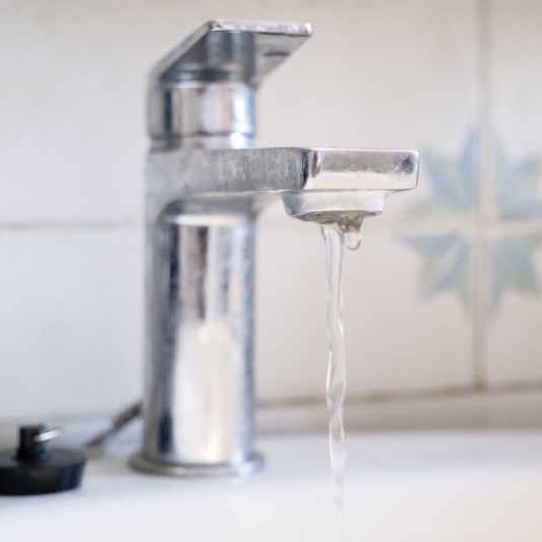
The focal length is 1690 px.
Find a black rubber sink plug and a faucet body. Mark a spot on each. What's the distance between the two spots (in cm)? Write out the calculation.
Black rubber sink plug: at (31, 465), depth ~ 62.1 cm
Faucet body: at (224, 237), depth ~ 64.9 cm
Offset across the image ~ 11.0 cm
Depth offset = 64.9 - 62.1 = 2.8 cm
Distance = sqrt(offset across the image**2 + depth offset**2) = sqrt(11.0**2 + 2.8**2) = 11.4 cm
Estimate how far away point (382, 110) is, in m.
0.77
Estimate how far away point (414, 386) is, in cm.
78.9
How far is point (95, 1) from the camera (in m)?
0.71
